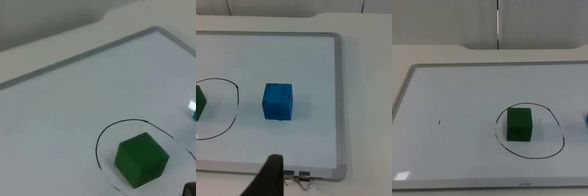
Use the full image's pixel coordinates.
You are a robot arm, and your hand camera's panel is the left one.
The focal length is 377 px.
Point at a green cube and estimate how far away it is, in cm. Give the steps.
Location: (141, 159)
Edges: (121, 174), (159, 144)
Span in pixels = √((159 − 121)² + (174 − 144)²) = 48 px
Real span ≈ 6.8 cm
Depth = focal length × real span / span in pixels = 377 × 6.8 / 48 = 53.4 cm
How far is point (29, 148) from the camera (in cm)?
57.2
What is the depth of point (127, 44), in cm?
77.2
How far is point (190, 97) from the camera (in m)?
0.665
